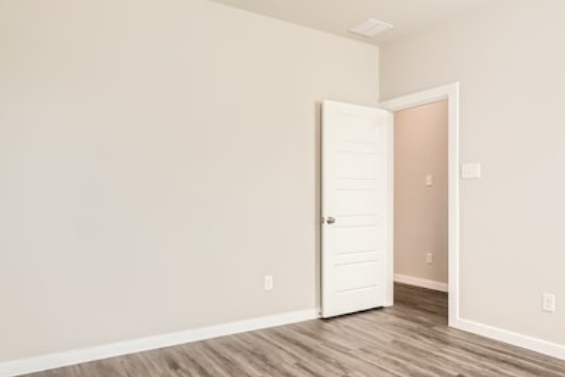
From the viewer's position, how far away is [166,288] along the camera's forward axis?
11.4 ft

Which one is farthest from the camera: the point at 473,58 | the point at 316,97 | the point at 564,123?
the point at 316,97

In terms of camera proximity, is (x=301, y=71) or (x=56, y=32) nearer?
(x=56, y=32)

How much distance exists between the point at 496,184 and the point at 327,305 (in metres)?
1.97

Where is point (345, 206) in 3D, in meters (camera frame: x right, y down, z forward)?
(0.67, 0.19, 4.30)

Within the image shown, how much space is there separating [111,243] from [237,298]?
1.18 meters

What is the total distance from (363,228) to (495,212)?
1386 mm

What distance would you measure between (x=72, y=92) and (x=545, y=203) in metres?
3.65

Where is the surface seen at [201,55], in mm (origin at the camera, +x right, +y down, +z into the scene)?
(-688, -1154, 3701)

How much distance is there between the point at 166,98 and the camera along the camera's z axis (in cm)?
353

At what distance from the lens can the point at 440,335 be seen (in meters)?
3.52

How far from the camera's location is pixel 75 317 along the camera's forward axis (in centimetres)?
316

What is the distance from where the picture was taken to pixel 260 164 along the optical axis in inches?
157

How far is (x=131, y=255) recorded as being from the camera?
335cm

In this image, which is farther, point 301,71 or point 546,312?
point 301,71

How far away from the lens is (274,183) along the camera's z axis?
406 cm

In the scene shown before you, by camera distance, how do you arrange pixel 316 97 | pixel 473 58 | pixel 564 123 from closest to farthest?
pixel 564 123 → pixel 473 58 → pixel 316 97

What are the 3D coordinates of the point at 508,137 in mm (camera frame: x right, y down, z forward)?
(1890, -427, 3339)

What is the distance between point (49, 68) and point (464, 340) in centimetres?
384

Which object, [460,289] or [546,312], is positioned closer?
[546,312]

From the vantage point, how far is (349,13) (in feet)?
12.7

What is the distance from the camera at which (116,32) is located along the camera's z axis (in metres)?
3.36

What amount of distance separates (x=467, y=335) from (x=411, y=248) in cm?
224
